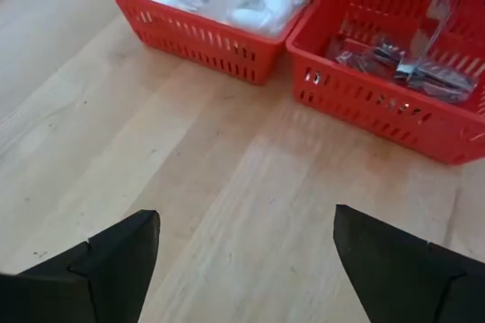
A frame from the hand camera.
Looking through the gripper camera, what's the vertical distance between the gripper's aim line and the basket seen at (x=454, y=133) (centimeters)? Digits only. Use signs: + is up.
1.3
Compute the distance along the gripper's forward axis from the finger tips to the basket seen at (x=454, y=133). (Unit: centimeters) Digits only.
7.8
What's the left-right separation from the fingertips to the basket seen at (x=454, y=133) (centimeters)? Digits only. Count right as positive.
13.6
